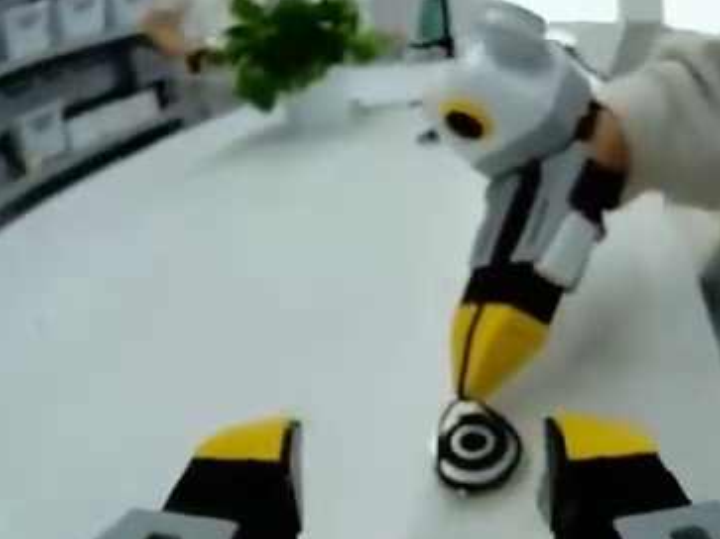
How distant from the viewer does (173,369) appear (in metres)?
0.285

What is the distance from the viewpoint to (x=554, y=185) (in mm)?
183

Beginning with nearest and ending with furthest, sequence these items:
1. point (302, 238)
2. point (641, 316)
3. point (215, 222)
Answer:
1. point (641, 316)
2. point (302, 238)
3. point (215, 222)

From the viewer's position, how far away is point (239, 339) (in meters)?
0.305

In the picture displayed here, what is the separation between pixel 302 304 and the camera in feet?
1.085

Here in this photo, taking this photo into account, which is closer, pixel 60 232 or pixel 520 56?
pixel 520 56

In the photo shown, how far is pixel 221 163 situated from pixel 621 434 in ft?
2.524

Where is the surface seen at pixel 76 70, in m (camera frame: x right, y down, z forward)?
(-1.829, -1.149, 1.979)

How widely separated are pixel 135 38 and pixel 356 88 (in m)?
1.731

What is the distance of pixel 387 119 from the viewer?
0.824m

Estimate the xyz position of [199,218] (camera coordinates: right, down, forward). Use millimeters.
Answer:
(-212, -62, 524)

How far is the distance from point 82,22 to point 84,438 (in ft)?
7.205

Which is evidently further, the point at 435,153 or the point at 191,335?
the point at 435,153

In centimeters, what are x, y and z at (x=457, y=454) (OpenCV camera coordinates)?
(4.1, 8.4, 17.3)

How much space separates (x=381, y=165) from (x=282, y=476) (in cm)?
52.8

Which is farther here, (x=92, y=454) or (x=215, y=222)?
(x=215, y=222)

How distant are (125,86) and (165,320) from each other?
276.2cm

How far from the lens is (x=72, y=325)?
1.148 feet

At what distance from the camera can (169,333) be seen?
1.057 ft

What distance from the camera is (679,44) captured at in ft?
0.576

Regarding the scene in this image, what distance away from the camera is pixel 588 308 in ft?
0.866

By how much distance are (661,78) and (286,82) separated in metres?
0.676

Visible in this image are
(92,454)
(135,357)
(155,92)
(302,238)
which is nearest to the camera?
(92,454)
